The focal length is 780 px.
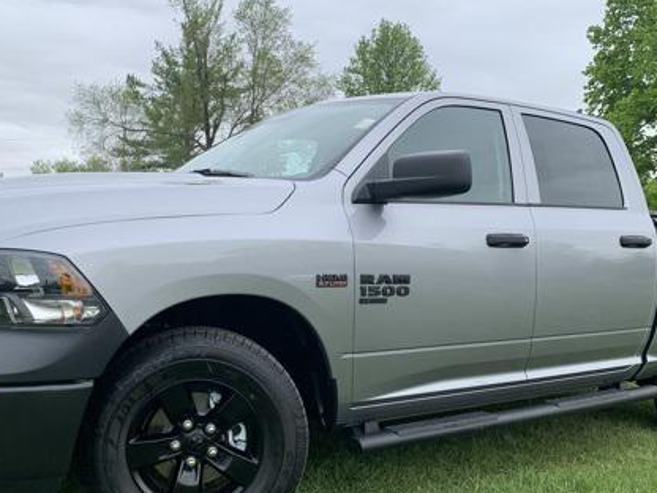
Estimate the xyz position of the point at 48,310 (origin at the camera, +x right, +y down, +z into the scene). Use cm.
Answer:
(-90, 21, 250)

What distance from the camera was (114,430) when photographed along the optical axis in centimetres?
266

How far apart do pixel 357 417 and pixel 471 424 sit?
58 cm

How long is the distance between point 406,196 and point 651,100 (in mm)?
25275

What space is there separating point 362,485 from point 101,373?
4.98 ft

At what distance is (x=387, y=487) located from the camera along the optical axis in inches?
141

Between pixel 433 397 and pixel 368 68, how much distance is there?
145 ft

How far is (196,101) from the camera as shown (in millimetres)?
37990

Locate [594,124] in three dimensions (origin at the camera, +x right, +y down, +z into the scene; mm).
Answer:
(1566, -717, 4654)

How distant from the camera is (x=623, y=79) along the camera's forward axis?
30.4 metres

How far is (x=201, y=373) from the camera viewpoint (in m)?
2.79

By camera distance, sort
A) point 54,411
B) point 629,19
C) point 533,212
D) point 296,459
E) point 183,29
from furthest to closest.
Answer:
point 183,29 > point 629,19 > point 533,212 > point 296,459 > point 54,411

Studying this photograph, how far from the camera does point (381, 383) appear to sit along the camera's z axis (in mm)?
3268

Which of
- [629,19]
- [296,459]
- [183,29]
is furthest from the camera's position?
[183,29]

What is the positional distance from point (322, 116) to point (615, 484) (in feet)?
7.53

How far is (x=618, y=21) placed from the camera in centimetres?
3115

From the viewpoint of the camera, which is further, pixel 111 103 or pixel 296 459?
pixel 111 103

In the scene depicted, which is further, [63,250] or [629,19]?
[629,19]

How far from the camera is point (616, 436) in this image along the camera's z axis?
471 cm

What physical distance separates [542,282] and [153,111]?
122 ft

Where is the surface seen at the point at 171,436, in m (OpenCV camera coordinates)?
(-0.57, 0.69, 2.80)

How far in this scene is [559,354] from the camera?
3965mm

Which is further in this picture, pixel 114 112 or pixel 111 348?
pixel 114 112
